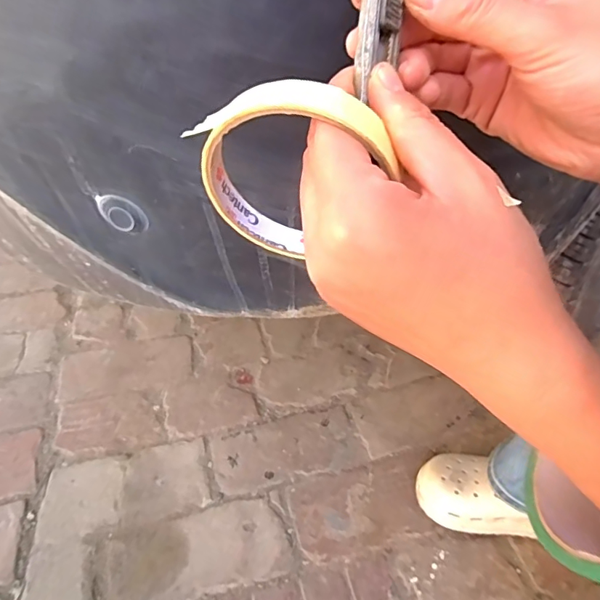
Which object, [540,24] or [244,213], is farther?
[244,213]

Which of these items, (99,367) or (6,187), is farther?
(99,367)

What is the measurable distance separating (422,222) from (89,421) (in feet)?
2.53

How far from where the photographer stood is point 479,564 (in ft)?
2.04

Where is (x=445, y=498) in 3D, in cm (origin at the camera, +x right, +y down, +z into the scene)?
(19.3, 26.4, 64.0)

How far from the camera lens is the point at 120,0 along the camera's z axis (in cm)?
20.8

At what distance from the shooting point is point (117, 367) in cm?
86.9

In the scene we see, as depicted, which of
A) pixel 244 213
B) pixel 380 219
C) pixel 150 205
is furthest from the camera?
pixel 150 205

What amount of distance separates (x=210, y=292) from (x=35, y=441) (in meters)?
0.56

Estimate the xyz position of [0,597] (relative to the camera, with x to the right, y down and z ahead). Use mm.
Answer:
(-375, 372, 604)

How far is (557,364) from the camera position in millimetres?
164

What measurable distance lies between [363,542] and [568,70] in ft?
2.03

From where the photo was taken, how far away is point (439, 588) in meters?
0.60

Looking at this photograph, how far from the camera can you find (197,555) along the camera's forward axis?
0.63 meters

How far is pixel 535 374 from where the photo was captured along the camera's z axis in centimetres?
16.5

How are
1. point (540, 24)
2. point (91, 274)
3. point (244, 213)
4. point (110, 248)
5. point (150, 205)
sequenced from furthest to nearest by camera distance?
point (91, 274), point (110, 248), point (150, 205), point (244, 213), point (540, 24)

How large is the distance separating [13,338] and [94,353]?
16.5 centimetres

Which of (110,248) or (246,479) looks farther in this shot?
(246,479)

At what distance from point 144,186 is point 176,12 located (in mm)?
101

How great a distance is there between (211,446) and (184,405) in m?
0.09

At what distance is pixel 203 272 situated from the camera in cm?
35.3

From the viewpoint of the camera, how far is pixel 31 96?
249 mm

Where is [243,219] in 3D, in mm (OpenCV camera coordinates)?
(-27, -38, 229)
